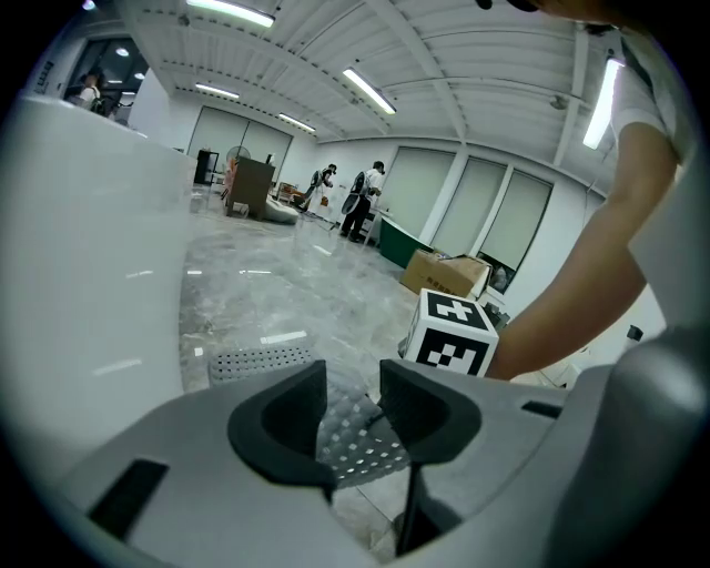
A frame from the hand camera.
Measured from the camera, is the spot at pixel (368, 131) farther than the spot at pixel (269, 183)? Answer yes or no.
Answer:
yes
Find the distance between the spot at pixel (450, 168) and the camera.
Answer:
In camera coordinates, the spot at pixel (450, 168) has a depth of 2.77 metres.
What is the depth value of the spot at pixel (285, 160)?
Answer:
The spot at pixel (285, 160) sits 4.90 metres from the camera.
